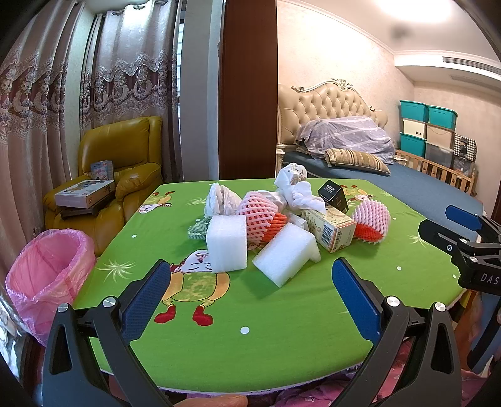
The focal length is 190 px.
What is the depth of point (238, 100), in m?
0.77
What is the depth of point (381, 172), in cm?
129.8
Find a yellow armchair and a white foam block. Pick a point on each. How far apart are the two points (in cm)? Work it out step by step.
Yellow armchair: at (131, 143), depth: about 127.2 cm
White foam block: at (293, 246), depth: about 25.1 cm
Difference across the image: about 117.4 cm
Depth difference = 127.2 - 25.1 = 102.1 cm
Distance = sqrt(difference across the image^2 + depth difference^2) = sqrt(117.4^2 + 102.1^2) = 155.6 cm
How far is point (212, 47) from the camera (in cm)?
120.5
